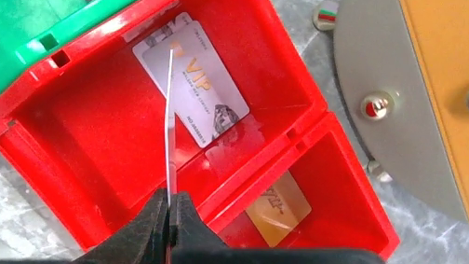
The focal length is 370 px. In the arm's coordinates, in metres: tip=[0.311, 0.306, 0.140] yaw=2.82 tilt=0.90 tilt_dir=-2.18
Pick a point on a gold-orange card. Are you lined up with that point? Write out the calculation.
Gold-orange card: pixel (277, 208)
Spot straight below the gripper: (124, 168)
Offset right in the image ≈ 0.131 m
Offset up in the image ≈ -0.036 m
Image right, in the arm's axes = (cos(yaw), sin(yaw)) = (cos(2.82), sin(2.82)) = (-0.949, 0.316)
Image up, in the arm's axes = (-sin(yaw), cos(yaw)) = (-0.316, -0.949)
Move = offset right * image right + offset up * image up = 0.131 * (-0.949, 0.316) + (-0.036) * (-0.316, -0.949) = (-0.113, 0.076) m
New position = tip + move = (0.311, 0.306) + (-0.113, 0.076) = (0.198, 0.382) m
Distance to move = sqrt((-0.113)^2 + 0.076^2) = 0.136 m
Lined up (within 0.02 m)? 0.136 >= 0.02, so no
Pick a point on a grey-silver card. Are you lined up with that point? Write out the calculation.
Grey-silver card: pixel (194, 94)
Spot straight below the gripper: (124, 168)
Offset right in the image ≈ 0.055 m
Offset up in the image ≈ 0.056 m
Image right, in the arm's axes = (cos(yaw), sin(yaw)) = (cos(2.82), sin(2.82)) = (-0.949, 0.316)
Image up, in the arm's axes = (-sin(yaw), cos(yaw)) = (-0.316, -0.949)
Move = offset right * image right + offset up * image up = 0.055 * (-0.949, 0.316) + 0.056 * (-0.316, -0.949) = (-0.070, -0.036) m
New position = tip + move = (0.311, 0.306) + (-0.070, -0.036) = (0.241, 0.270) m
Distance to move = sqrt((-0.070)^2 + (-0.036)^2) = 0.079 m
Lined up (within 0.02 m)? 0.079 >= 0.02, so no
